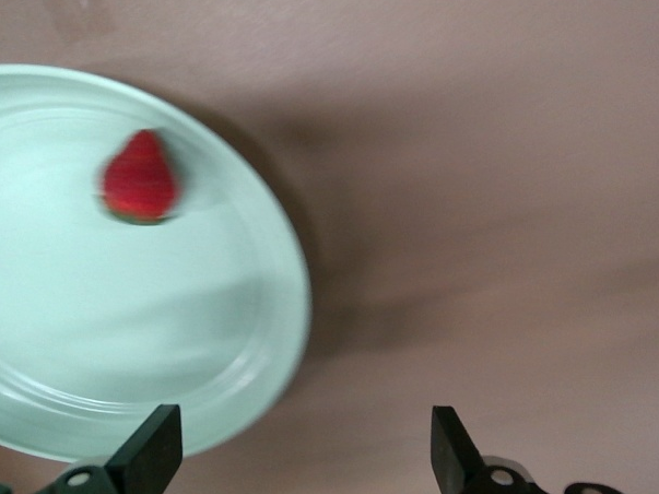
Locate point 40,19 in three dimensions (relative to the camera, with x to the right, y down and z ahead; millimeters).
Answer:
(-114, -90, 170)

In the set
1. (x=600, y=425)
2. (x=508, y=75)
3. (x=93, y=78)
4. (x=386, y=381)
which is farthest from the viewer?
(x=600, y=425)

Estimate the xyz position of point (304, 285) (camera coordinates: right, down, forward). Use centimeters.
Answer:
(-1.1, 1.8, 19.1)

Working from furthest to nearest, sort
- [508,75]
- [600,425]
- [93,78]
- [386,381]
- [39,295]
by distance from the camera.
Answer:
[600,425] > [386,381] > [39,295] > [508,75] > [93,78]

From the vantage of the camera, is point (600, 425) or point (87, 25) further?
point (600, 425)

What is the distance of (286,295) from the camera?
7.92 inches

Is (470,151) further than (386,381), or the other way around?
(386,381)

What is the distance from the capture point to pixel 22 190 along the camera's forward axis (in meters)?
0.191

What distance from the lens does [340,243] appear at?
212mm

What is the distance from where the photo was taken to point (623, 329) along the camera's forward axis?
0.797 ft

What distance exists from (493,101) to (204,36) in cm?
12.8

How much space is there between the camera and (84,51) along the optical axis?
0.175m

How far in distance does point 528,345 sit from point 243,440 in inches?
7.13

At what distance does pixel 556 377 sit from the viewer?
0.832 feet

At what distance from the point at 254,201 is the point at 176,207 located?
0.040 meters

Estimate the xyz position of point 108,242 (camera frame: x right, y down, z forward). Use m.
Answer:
(-0.106, -0.002, 0.203)

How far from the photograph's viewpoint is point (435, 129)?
19.4 centimetres

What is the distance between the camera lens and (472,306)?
0.231m

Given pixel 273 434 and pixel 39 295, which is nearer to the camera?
pixel 39 295

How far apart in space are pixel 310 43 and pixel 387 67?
0.034 meters

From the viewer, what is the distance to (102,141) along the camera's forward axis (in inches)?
7.24

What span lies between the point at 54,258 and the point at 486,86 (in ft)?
0.714

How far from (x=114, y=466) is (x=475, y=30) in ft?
0.673
